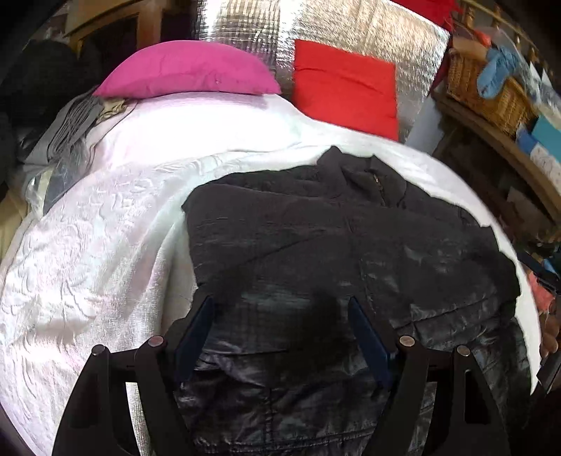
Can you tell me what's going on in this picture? A dark puffy jacket is spread out on a white cover, with a pink pillow and a red cushion behind it and black gripper fingers reaching in from the bottom.
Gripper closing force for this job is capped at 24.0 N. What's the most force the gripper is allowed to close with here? The gripper may close with at most 24.0 N.
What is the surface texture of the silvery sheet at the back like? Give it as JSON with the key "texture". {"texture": "shiny and crinkled, like foil"}
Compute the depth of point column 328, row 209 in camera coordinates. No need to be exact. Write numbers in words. Twenty-one centimetres.
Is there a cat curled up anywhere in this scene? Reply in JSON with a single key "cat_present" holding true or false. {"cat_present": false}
